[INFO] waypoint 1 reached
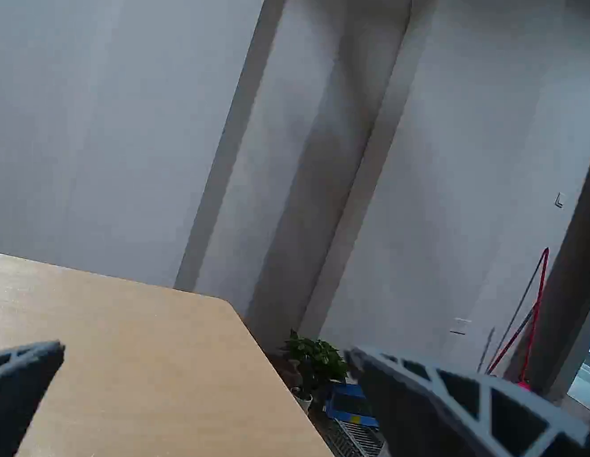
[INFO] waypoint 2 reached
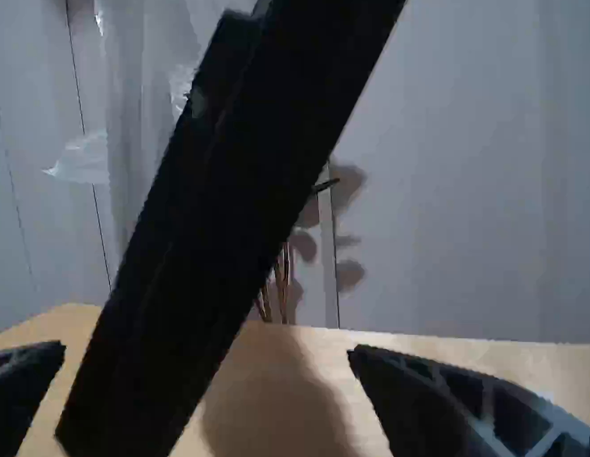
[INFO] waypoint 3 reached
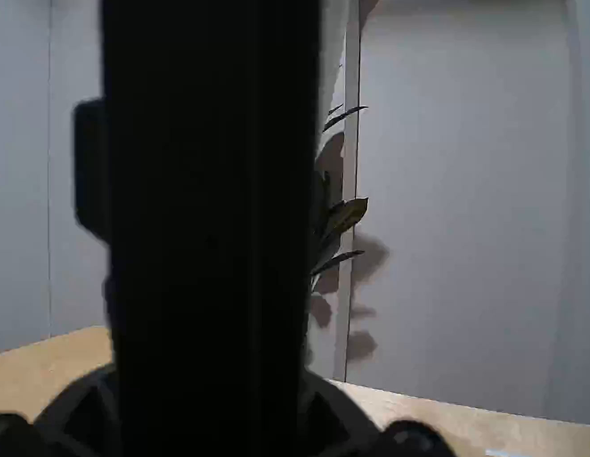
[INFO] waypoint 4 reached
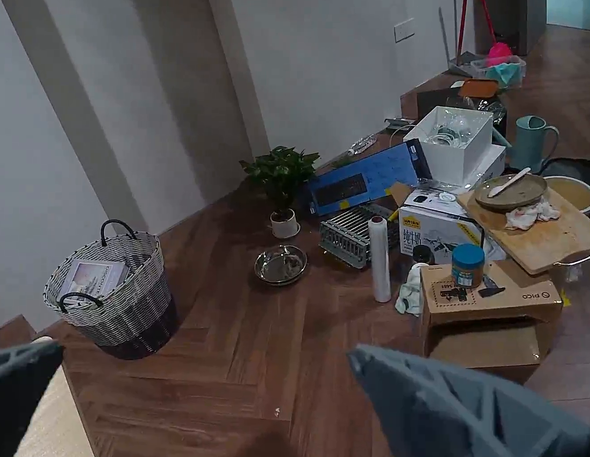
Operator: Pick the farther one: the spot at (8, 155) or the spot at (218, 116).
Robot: the spot at (218, 116)
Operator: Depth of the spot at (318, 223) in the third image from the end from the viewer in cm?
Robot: approximately 169 centimeters
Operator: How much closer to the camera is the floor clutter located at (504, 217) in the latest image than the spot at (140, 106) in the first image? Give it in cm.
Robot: 30 centimeters
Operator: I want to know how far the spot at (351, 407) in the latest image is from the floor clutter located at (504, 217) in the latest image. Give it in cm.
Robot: approximately 67 centimeters
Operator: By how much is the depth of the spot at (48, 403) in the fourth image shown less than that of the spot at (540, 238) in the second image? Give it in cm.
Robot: 119 centimeters
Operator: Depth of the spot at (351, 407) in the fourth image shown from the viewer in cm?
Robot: approximately 119 centimeters
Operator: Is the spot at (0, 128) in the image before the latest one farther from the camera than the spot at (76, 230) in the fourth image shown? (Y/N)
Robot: Y
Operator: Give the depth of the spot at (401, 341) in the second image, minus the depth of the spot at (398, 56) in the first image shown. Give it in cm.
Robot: -166 centimeters
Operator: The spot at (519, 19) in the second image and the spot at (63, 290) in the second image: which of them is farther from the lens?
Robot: the spot at (63, 290) in the second image
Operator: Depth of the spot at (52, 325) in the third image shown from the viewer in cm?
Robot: approximately 233 centimeters
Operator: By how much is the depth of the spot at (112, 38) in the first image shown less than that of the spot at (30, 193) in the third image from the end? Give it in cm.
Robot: 51 centimeters
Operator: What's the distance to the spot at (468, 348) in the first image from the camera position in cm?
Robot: approximately 305 centimeters
